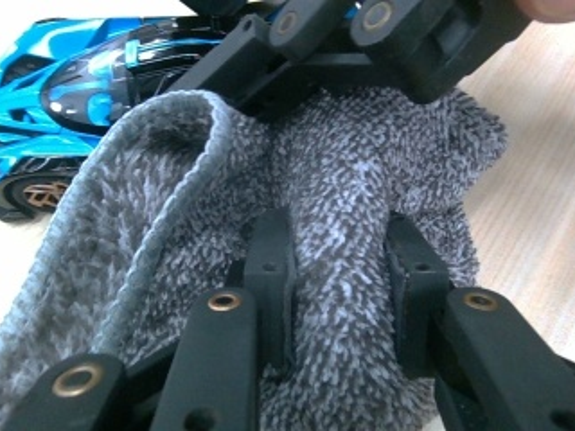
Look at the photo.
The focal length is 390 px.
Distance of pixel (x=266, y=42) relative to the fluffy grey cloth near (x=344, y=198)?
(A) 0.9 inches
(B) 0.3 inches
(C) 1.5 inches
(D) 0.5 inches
C
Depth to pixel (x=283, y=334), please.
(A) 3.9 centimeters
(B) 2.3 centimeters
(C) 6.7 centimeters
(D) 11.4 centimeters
C
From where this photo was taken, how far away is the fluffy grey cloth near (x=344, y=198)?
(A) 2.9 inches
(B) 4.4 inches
A
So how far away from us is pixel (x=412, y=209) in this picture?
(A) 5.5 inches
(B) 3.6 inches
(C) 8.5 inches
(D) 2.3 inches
B
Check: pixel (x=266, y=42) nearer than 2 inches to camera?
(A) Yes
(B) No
B
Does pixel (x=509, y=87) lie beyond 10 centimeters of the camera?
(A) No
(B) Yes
B
